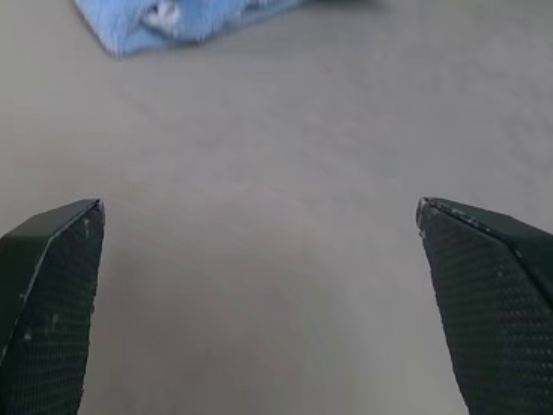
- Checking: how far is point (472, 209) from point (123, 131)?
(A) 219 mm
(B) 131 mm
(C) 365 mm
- B
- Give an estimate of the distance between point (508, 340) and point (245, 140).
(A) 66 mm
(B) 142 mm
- B
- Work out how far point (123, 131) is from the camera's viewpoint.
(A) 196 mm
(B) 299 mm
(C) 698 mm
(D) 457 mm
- A
